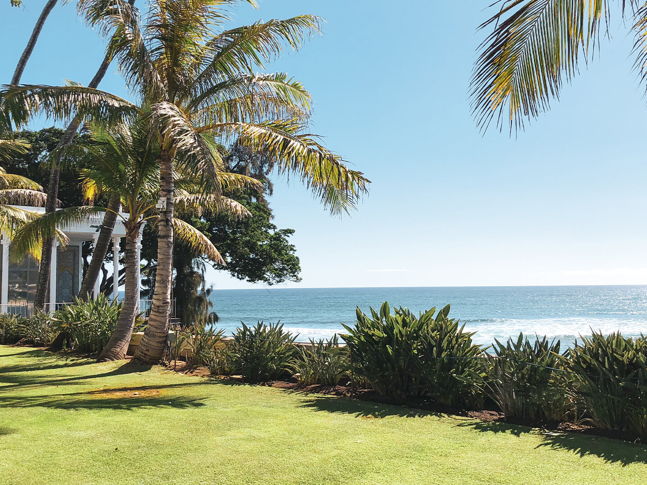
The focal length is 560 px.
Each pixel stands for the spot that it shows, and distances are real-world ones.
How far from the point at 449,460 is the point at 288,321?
63753 mm

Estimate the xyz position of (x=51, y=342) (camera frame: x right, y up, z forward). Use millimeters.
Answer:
(-6717, -2481, 14018)

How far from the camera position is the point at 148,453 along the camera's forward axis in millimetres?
4880

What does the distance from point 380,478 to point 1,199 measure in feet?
58.1

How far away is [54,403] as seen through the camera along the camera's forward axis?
7.23 meters

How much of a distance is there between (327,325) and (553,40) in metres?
57.0

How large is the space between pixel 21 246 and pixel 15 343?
12.3 ft

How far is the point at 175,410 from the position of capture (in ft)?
22.2

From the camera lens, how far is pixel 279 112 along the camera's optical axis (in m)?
11.1

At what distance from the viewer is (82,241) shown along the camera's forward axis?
27090 millimetres

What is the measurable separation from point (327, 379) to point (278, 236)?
804 inches

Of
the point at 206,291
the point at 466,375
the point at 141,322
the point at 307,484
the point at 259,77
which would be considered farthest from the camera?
the point at 206,291

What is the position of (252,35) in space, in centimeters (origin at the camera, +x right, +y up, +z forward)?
(-133, 391, 1062)

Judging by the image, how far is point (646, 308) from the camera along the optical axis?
247 feet

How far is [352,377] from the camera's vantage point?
319 inches

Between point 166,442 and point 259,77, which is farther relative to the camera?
point 259,77

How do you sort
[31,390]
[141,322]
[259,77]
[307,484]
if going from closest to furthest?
[307,484]
[31,390]
[259,77]
[141,322]

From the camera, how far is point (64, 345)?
44.6ft

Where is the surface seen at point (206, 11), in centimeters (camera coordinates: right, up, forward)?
(-228, 453, 1103)

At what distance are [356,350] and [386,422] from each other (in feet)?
5.62

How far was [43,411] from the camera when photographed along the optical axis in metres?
6.68

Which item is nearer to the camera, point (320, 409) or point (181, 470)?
point (181, 470)

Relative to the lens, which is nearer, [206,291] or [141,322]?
[141,322]
